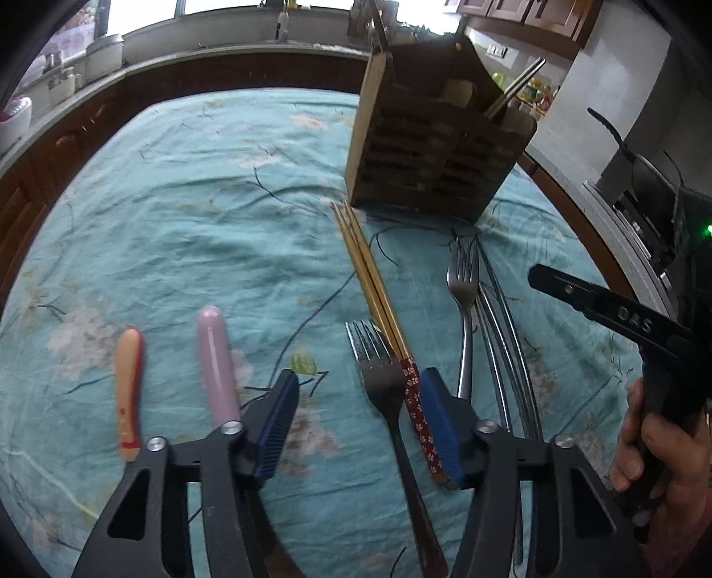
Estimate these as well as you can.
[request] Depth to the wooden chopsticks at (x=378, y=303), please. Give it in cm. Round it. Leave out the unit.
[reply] 18
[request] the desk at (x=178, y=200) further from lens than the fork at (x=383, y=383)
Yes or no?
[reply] yes
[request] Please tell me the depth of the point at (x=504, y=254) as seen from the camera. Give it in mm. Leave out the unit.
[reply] 259
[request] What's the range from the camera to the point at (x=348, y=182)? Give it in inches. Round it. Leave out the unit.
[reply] 10
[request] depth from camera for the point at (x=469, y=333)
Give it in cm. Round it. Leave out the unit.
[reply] 19
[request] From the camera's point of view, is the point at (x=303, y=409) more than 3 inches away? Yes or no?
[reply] yes
